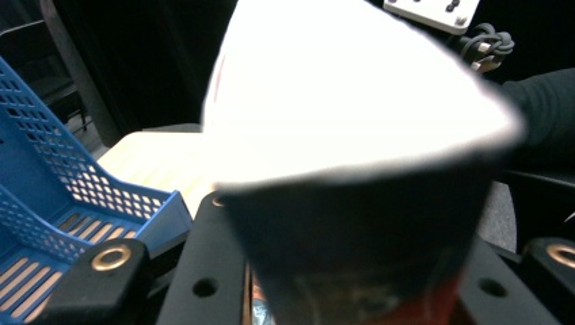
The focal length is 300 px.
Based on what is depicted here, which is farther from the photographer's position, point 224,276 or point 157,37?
point 157,37

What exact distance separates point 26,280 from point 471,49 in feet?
1.74

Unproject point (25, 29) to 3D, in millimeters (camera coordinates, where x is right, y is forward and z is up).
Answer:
(-1263, 1408, 645)

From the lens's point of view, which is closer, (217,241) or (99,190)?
(217,241)

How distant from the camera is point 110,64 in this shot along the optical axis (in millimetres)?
1376

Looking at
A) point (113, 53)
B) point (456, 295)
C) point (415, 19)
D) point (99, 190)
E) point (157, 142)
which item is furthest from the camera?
point (113, 53)

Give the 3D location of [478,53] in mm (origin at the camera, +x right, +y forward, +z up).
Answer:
(127, 194, 73)

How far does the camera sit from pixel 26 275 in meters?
0.37

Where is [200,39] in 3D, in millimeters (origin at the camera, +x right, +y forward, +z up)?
(-359, 1201, 504)

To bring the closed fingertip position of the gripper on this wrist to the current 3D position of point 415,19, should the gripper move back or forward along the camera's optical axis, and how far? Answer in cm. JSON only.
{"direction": "forward", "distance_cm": 8.6}

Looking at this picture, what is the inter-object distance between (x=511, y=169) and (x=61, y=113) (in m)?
2.04

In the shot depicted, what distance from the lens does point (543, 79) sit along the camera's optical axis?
0.34 m

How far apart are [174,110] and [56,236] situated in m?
1.29

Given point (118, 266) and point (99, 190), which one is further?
point (99, 190)

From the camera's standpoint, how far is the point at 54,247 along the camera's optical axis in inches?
13.74

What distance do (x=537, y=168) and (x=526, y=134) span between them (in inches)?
2.72

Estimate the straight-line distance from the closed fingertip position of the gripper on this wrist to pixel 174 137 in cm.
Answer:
55.7

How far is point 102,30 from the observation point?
4.223ft

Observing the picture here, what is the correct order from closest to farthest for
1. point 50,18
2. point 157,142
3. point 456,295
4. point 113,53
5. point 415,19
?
point 456,295, point 415,19, point 157,142, point 50,18, point 113,53

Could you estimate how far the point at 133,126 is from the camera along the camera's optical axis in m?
1.55

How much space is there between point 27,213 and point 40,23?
1.64 m

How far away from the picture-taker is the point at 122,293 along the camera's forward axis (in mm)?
54

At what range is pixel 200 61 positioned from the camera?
1264 mm

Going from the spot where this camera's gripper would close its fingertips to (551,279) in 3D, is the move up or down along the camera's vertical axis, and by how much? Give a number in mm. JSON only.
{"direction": "down", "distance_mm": 21}

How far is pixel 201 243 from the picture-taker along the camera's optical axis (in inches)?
2.64

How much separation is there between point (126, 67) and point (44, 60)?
28.26 inches

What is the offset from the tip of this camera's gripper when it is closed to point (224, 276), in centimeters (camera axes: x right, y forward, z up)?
(-2.2, -5.5, -2.0)
